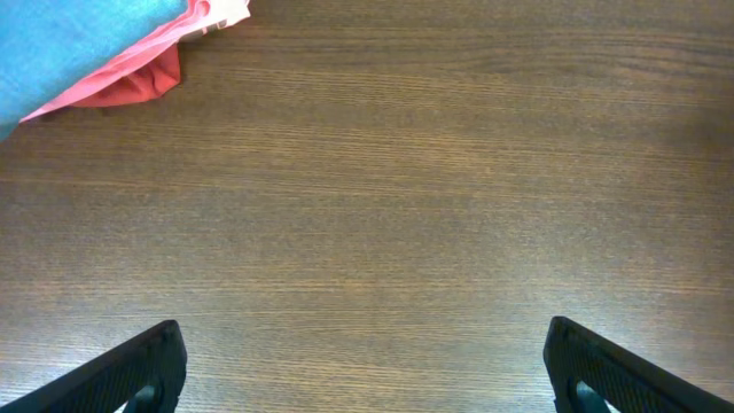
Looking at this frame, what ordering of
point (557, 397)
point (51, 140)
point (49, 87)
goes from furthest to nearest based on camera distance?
1. point (51, 140)
2. point (49, 87)
3. point (557, 397)

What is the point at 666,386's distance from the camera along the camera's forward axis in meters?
0.061

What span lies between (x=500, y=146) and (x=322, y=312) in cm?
18.1

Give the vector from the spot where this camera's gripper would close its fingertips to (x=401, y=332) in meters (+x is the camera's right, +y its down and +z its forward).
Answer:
(0.025, 0.055, 0.169)

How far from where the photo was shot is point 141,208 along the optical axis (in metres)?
0.267

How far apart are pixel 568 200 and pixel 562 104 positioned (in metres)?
0.076

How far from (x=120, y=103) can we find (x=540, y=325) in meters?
0.346

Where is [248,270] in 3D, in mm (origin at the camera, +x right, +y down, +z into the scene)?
(-85, 45, 265)

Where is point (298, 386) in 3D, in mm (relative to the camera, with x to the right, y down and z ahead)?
(-48, 123, 256)

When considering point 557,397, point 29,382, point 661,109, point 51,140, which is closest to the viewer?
point 557,397

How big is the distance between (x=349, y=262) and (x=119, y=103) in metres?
0.203

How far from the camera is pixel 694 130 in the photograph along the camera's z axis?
11.54 inches

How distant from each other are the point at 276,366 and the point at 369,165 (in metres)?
0.157

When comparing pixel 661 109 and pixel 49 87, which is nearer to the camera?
pixel 49 87

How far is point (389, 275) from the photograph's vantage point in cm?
26.9

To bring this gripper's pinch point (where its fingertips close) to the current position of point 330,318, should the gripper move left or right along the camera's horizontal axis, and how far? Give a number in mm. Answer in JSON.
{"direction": "left", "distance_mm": 25}

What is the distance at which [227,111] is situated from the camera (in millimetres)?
278

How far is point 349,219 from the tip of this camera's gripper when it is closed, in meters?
0.179

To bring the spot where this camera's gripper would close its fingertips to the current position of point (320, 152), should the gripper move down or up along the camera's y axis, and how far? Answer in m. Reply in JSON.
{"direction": "up", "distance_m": 0.075}

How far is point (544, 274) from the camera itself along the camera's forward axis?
274mm

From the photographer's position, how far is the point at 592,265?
10.88 inches

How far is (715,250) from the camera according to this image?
28.2cm

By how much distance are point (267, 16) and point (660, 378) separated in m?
0.315

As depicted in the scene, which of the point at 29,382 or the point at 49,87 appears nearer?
the point at 49,87

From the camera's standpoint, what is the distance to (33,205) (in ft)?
0.865

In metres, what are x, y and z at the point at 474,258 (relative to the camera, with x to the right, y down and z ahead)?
(0.078, 0.038, 0.273)
